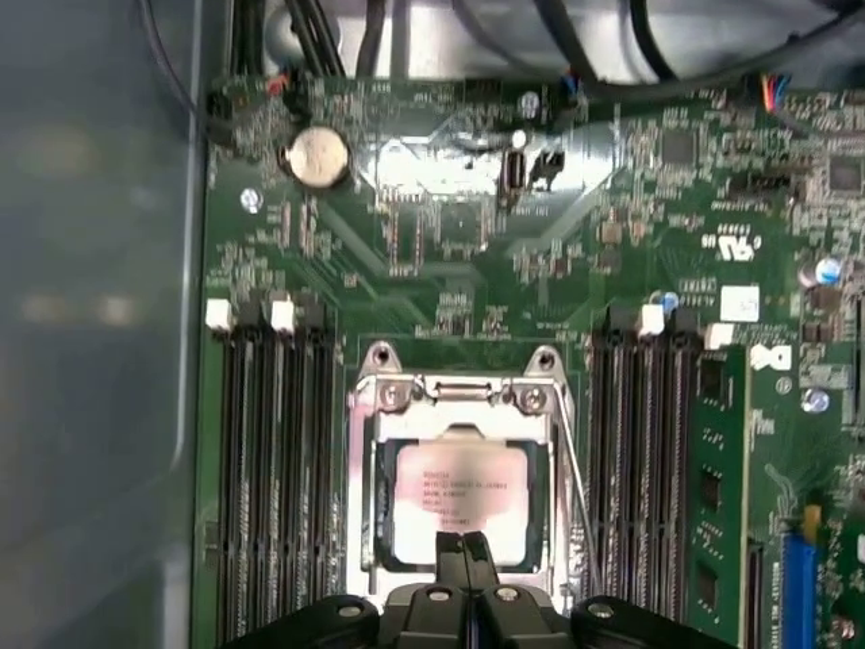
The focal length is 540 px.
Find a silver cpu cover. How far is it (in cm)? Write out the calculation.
Location: (454, 453)
Endpoints: (348, 473), (577, 479)
Size in the image = √((577 − 348)² + (479 − 473)²) = 229 px
True size ≈ 7.6 cm
Depth = focal length × true size ÷ size in the image = 540 × 7.6 ÷ 229 = 17.9 cm
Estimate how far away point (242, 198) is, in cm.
18.2
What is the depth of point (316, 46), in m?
0.195
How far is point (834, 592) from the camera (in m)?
0.161
